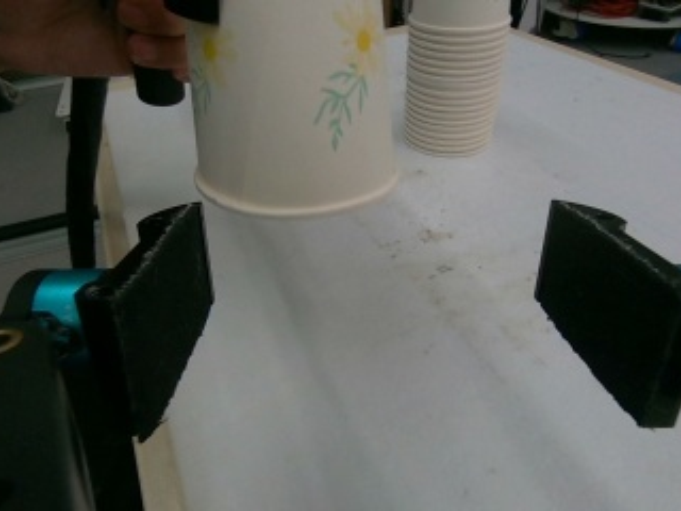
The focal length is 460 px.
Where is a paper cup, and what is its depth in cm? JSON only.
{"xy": [290, 84], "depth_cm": 12.3}
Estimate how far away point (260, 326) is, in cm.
24.2
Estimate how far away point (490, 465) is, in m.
0.182
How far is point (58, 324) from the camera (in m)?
0.077
